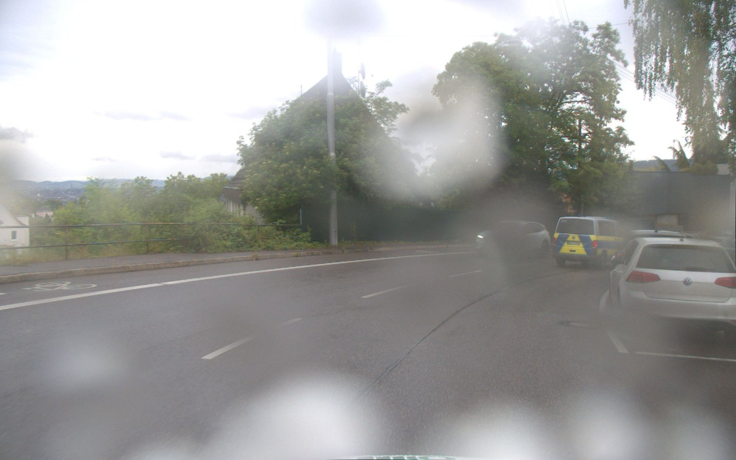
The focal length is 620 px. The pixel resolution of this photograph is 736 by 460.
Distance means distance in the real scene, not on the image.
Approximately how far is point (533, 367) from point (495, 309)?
446cm

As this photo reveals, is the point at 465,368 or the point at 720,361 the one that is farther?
the point at 720,361

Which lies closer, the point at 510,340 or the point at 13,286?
the point at 510,340

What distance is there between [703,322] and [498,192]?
1454 inches

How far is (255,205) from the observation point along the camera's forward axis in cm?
2620

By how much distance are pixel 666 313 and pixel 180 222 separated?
14.8 meters

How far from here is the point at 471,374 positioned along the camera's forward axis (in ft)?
21.2

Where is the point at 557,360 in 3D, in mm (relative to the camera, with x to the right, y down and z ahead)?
(2188, 1526, 7379)

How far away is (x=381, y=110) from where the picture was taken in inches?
1176

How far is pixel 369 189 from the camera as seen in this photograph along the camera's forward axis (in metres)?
27.7

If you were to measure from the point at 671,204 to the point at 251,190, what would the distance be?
141 feet

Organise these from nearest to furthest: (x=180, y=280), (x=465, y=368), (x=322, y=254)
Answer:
(x=465, y=368) < (x=180, y=280) < (x=322, y=254)

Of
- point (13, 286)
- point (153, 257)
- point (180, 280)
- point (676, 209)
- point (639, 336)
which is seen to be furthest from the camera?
point (676, 209)

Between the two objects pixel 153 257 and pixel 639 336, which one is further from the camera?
pixel 153 257

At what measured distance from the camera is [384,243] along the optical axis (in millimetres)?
29552

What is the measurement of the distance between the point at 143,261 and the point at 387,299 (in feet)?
24.0

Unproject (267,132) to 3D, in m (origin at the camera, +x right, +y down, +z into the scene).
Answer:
(-4.85, -4.07, 28.28)

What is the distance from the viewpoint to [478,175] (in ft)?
132

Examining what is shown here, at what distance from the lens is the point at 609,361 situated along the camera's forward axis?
24.0 ft

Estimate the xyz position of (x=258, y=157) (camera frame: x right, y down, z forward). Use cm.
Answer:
(-498, -285, 2677)

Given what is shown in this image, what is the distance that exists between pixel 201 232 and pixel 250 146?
10.5m

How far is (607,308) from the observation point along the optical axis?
12.2 meters

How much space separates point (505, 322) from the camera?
992 cm
